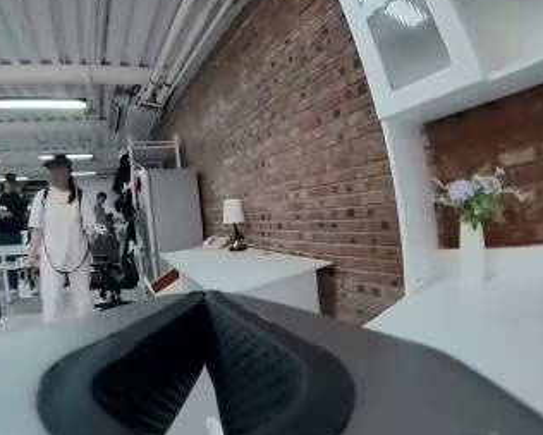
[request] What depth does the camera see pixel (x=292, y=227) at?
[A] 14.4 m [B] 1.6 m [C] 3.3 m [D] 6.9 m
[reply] B
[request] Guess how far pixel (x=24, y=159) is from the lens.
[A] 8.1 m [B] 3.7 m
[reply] B
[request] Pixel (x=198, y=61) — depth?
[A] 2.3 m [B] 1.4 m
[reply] A
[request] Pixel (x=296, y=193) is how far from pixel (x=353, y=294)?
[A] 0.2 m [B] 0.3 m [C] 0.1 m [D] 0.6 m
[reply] D
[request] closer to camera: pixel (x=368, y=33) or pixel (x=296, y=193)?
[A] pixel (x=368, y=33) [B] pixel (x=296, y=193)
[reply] A
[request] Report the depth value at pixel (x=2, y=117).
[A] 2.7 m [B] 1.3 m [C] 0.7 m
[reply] A
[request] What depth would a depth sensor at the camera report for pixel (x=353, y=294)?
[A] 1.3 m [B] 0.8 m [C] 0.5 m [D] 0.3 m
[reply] A
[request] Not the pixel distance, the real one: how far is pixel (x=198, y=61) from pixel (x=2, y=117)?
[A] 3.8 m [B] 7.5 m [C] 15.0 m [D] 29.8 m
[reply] A
